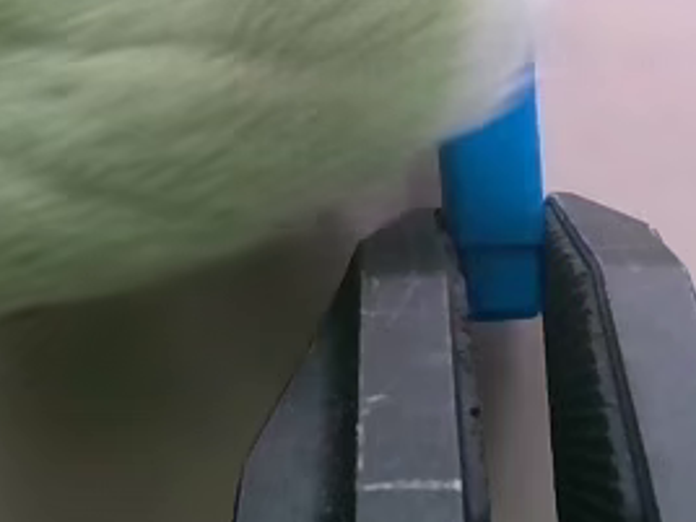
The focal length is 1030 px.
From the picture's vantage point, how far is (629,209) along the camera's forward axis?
101mm

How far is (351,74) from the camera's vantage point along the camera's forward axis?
0.072 m

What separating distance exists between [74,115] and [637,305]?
0.138 ft

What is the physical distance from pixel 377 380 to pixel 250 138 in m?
0.019

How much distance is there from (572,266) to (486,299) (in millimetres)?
15

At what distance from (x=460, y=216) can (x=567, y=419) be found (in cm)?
2.3

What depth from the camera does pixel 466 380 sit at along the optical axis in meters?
0.070

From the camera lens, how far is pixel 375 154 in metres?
0.076

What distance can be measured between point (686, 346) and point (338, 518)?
27mm

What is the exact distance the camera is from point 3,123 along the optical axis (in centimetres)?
7.1

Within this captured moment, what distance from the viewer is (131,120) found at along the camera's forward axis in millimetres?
71

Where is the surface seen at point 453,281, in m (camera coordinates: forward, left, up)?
(0.077, -0.008, -0.001)

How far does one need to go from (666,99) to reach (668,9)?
12 mm

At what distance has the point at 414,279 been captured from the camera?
0.077 metres

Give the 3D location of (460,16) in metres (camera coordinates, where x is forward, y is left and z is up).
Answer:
(0.073, -0.008, 0.018)

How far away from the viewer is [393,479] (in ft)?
0.208

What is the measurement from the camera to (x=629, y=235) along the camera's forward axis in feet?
0.278

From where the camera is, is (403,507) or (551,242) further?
(551,242)

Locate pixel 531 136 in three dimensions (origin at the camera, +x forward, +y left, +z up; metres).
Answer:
(0.090, -0.016, 0.011)
